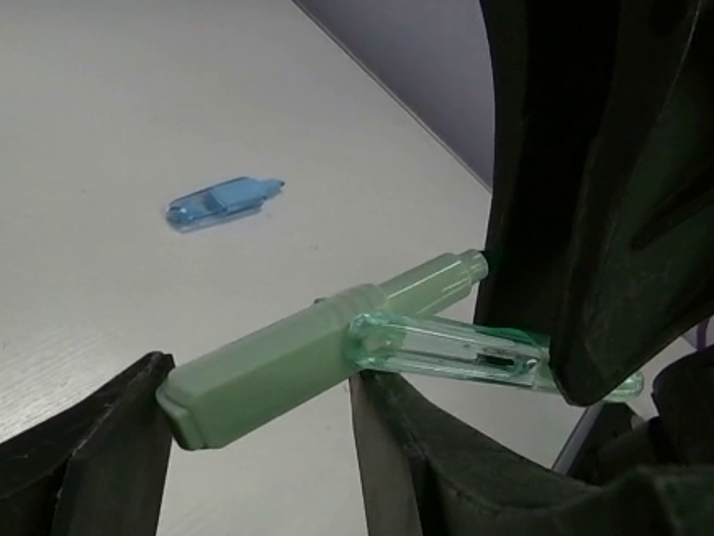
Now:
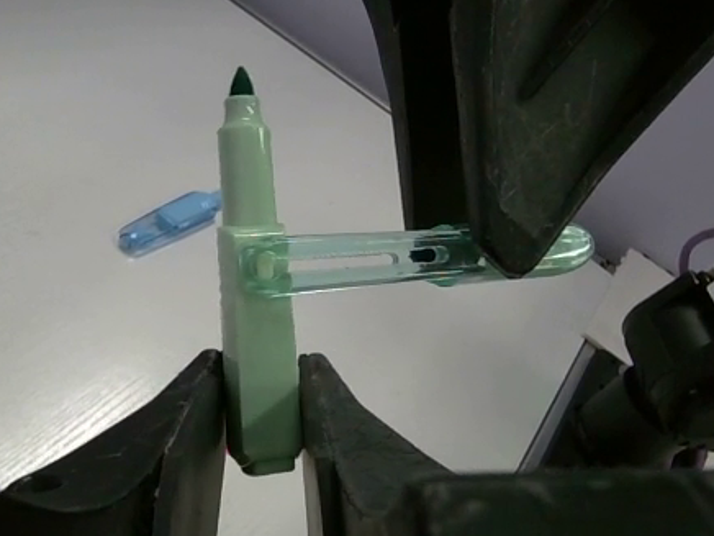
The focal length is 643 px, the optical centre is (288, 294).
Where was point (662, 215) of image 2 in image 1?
hidden
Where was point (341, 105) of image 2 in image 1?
[386, 117]
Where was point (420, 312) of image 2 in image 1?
hidden
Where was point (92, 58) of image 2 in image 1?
[153, 28]
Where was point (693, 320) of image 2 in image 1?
out of view
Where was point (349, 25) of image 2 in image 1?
[402, 40]
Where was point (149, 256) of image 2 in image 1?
[196, 234]
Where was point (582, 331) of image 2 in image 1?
hidden
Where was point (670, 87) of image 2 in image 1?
moved
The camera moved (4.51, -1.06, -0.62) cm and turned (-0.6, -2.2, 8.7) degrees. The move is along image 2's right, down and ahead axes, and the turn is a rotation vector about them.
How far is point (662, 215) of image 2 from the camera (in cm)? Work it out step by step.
Match in image 1: hidden, so can't triangulate
Depth ≈ 66.0 cm
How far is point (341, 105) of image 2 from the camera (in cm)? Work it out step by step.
Match in image 1: (386, 117)
Lens distortion: small
Corrected for the turn = (386, 117) rotated by (0.6, 2.2, -8.7) degrees = (383, 94)
Shift in x = 383 - 341 = 42 px
Pixels from centre = 383 - 288 = 95 px
Depth = (focal length * move right - pixels from centre * move ahead) / shift = (643 * 4.51 - 95 * (-0.62)) / 42 = (2899.93 - (-58.9)) / 42 = 2958.83 / 42 = 70.4 cm
